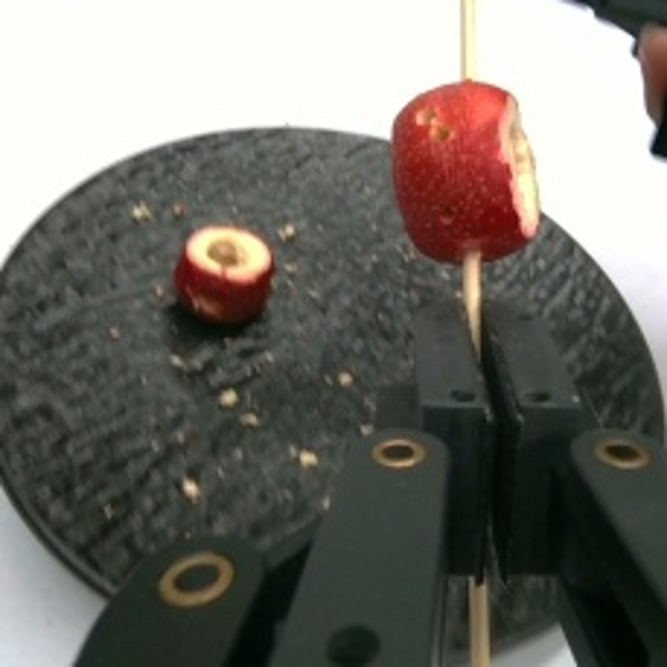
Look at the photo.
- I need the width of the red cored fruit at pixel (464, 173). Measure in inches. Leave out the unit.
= 0.8
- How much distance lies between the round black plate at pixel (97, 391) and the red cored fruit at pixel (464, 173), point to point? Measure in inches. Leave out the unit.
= 5.1
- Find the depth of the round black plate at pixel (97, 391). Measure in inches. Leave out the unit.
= 6.7
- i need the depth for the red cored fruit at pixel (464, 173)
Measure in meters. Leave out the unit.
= 0.086
